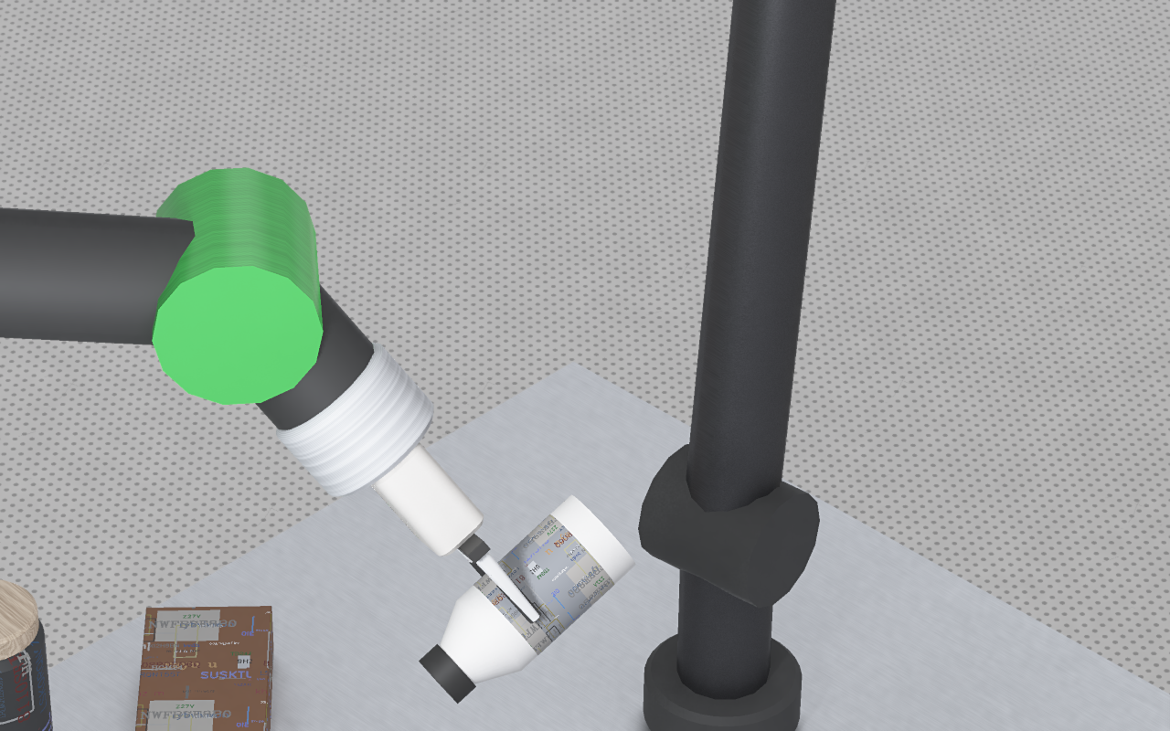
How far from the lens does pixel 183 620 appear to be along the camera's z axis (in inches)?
92.33

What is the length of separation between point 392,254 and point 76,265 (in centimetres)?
248.0

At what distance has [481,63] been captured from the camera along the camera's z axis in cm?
470.2

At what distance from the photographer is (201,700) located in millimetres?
2284

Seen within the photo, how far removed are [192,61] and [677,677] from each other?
2.510 meters

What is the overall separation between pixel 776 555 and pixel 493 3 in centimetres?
266.4

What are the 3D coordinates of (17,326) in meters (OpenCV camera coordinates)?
(-0.275, -0.019, 1.881)

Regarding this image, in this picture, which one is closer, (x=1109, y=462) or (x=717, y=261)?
(x=717, y=261)

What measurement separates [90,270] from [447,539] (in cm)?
22.8

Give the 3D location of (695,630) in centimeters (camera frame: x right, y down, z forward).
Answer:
(6.5, 15.5, 227.2)

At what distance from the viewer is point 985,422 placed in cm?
410.3

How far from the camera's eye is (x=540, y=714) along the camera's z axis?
7.658ft

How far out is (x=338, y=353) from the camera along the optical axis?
192.5 centimetres

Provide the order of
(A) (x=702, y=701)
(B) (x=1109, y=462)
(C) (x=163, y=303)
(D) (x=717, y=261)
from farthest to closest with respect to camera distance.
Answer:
(B) (x=1109, y=462) → (A) (x=702, y=701) → (D) (x=717, y=261) → (C) (x=163, y=303)

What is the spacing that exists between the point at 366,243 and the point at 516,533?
1.919 m

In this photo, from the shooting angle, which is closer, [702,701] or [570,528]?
[570,528]

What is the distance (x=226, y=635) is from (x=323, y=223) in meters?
2.099

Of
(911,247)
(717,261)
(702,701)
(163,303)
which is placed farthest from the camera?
(911,247)

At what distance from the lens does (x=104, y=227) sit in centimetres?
189.2

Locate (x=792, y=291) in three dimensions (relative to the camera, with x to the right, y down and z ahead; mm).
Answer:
(115, -41, 2152)

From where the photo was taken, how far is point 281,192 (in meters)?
1.942

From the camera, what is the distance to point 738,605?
225.2 cm

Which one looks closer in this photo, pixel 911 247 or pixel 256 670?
pixel 256 670
